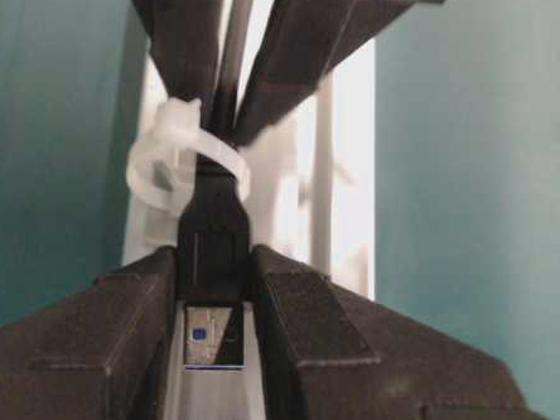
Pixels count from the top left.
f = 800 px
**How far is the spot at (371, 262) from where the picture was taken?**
about 0.20 meters

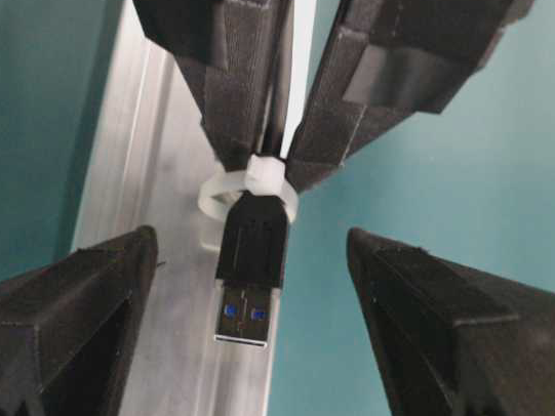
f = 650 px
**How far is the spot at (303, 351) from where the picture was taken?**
about 0.20 meters

